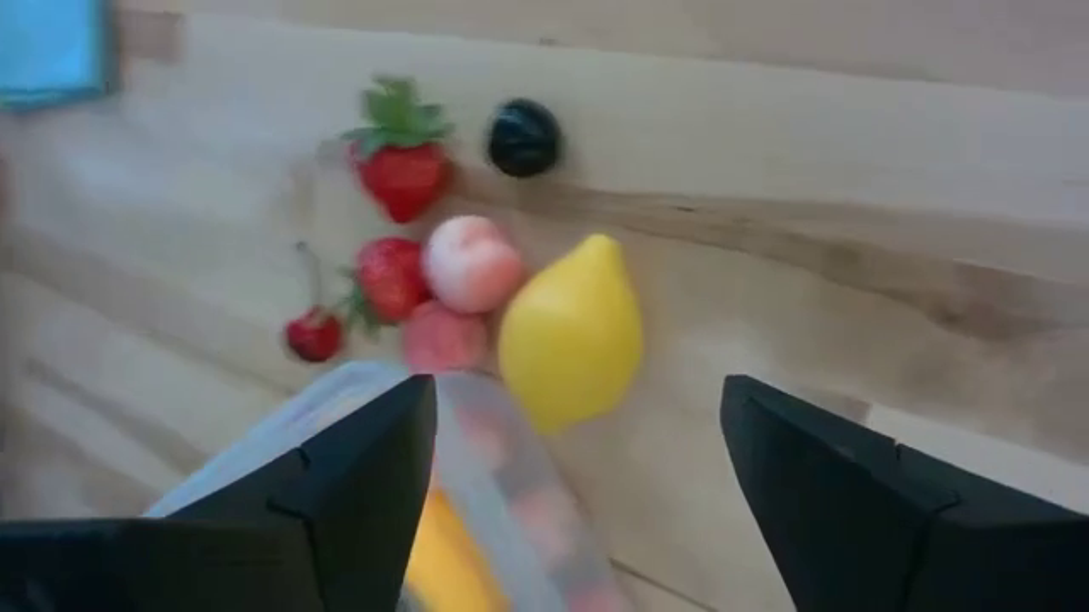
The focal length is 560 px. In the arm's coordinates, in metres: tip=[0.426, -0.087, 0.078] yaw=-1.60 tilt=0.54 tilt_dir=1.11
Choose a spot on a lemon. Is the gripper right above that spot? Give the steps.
Lemon: at (570, 334)
Spot straight below the gripper: (694, 333)
Gap right in the image: about -0.028 m
Gap up in the image: about 0.003 m
Image right, in the arm's axes = (cos(yaw), sin(yaw)) = (cos(-1.60), sin(-1.60)) = (-0.029, -1.000)
Image up, in the arm's axes = (-sin(yaw), cos(yaw)) = (1.000, -0.029)
Move = gap right * image right + gap up * image up = -0.028 * (-0.029, -1.000) + 0.003 * (1.000, -0.029) = (0.004, 0.028) m
Goal = tip + move = (0.426, -0.087) + (0.004, 0.028) = (0.430, -0.059) m
Distance to move = sqrt(0.004^2 + 0.028^2) = 0.028 m
Lined up (within 0.02 m)? 0.028 >= 0.02, so no
